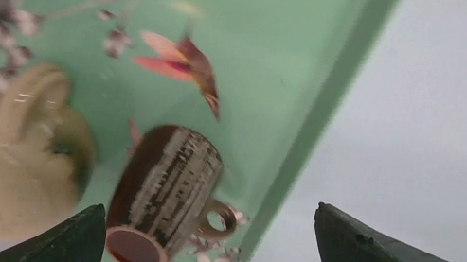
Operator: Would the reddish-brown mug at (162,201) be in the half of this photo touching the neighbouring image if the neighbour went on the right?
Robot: no
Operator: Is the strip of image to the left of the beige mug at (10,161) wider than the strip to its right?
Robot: no
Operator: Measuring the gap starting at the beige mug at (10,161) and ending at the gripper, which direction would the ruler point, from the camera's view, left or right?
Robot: right
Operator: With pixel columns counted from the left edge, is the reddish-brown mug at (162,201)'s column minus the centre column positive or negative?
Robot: negative
